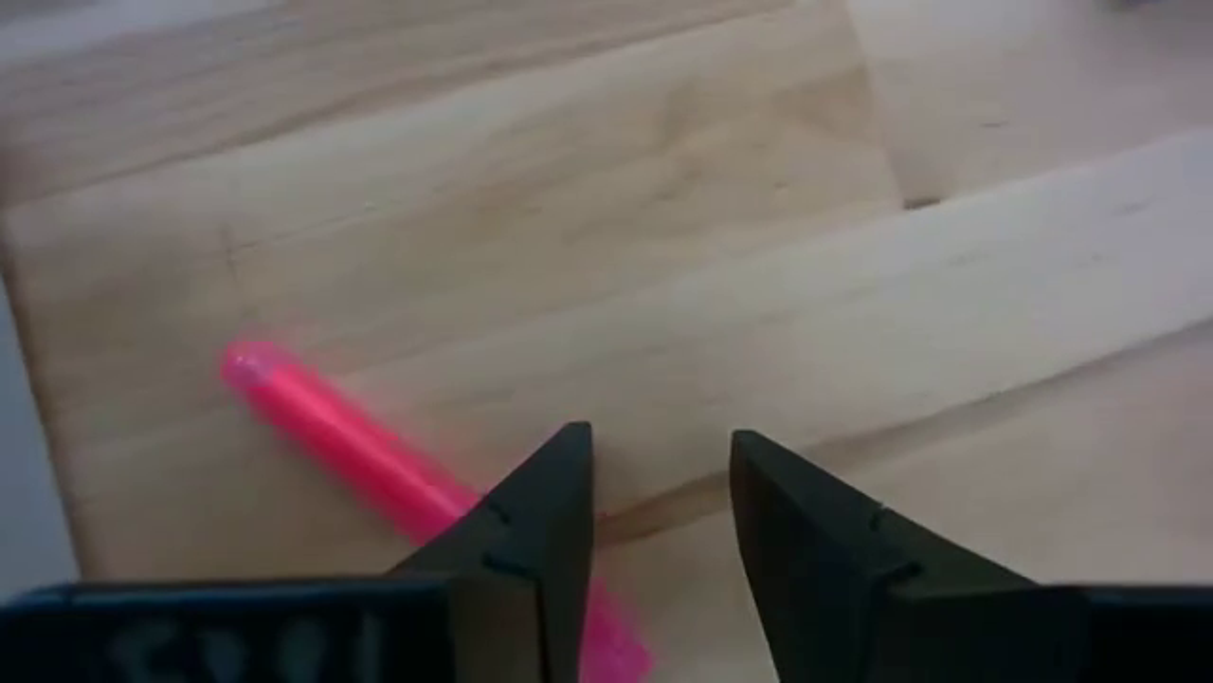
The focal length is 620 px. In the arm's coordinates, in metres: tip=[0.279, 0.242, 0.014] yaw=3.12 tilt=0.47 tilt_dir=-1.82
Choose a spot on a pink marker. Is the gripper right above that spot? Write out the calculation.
Pink marker: pixel (361, 450)
Going straight down, the gripper lands at: (668, 454)
Gap right in the image ~ -0.052 m
Gap up in the image ~ 0.001 m
Image right, in the arm's axes = (cos(yaw), sin(yaw)) = (cos(3.12), sin(3.12)) = (-1.000, 0.022)
Image up, in the arm's axes = (-sin(yaw), cos(yaw)) = (-0.022, -1.000)
Move = gap right * image right + gap up * image up = -0.052 * (-1.000, 0.022) + 0.001 * (-0.022, -1.000) = (0.052, -0.002) m
New position = tip + move = (0.279, 0.242) + (0.052, -0.002) = (0.331, 0.240) m
Distance to move = sqrt(0.052**2 + (-0.002)**2) = 0.052 m
Lined up (within 0.02 m)? 0.052 >= 0.02, so no
